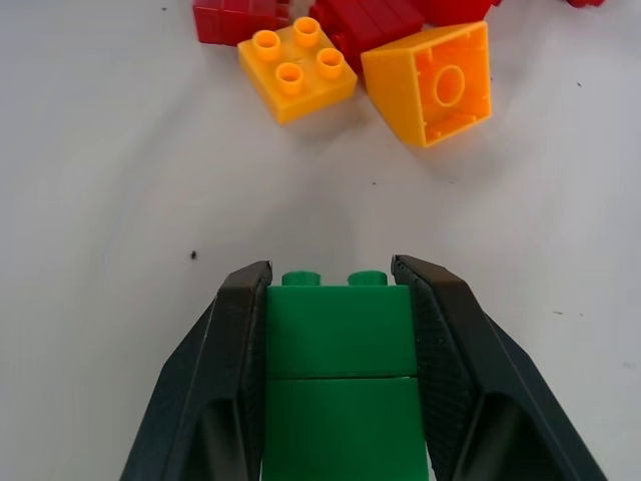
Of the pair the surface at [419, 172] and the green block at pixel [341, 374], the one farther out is the surface at [419, 172].
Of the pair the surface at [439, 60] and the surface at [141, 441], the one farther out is the surface at [439, 60].
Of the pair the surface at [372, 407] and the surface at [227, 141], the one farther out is the surface at [227, 141].
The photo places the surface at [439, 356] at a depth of 6.7 cm.
